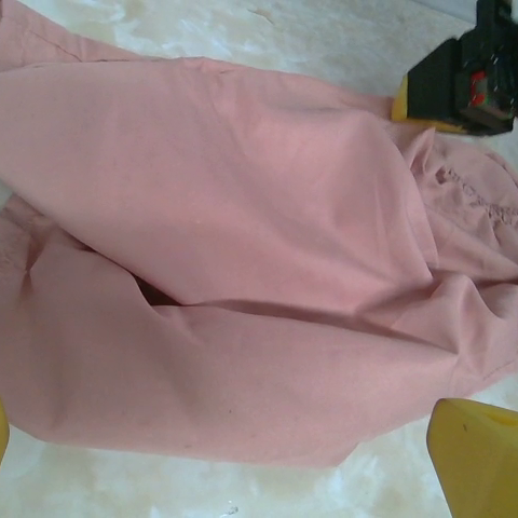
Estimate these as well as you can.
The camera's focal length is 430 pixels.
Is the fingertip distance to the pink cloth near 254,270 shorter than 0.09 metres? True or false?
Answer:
false
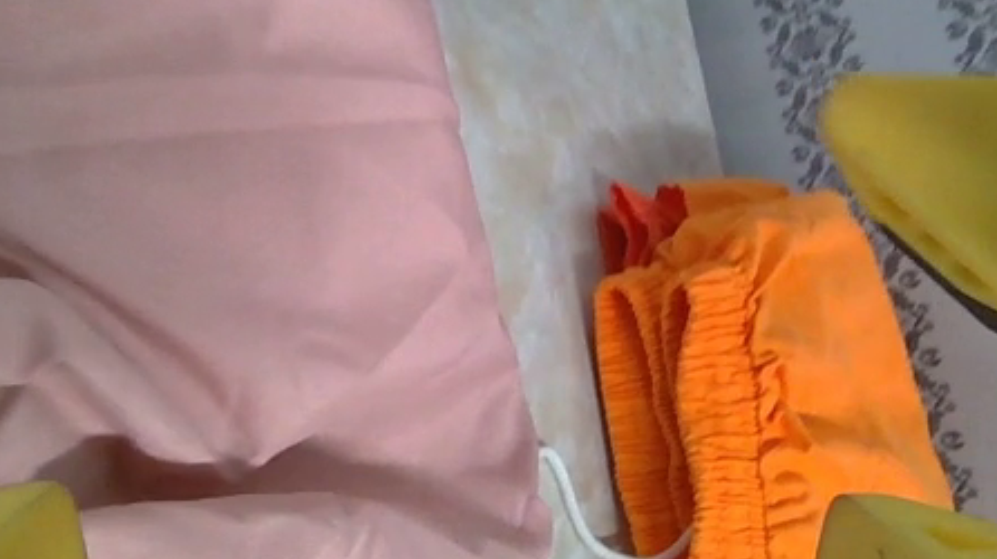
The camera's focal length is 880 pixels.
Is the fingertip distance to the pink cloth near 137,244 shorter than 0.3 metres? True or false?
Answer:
true
